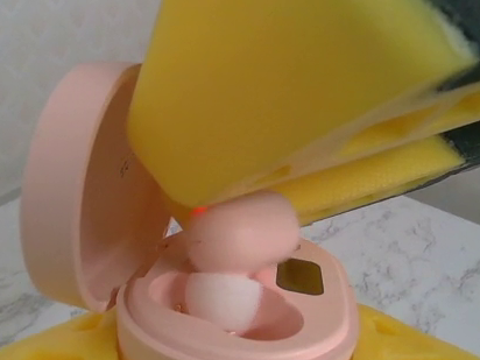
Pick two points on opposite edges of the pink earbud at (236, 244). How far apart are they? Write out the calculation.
Real size ≈ 2.3 cm
Edges: (195, 316), (268, 191)
Size in pixels = √((268 − 195)² + (316 − 191)²) = 145 px
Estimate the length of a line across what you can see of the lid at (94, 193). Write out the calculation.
Real size ≈ 3.7 cm
Edges: (94, 63), (94, 310)
Size in pixels = 310 − 63 = 247 px
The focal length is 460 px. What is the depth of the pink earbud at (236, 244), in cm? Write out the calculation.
Depth = focal length × real size / size in pixels = 460 × 2.3 / 145 = 7.3 cm
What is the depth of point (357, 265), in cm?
53.9
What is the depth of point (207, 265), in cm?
6.8
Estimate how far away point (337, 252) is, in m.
0.554
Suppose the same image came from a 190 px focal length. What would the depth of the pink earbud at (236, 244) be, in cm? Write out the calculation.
Depth = focal length × real size / size in pixels = 190 × 2.3 / 145 = 3.0 cm
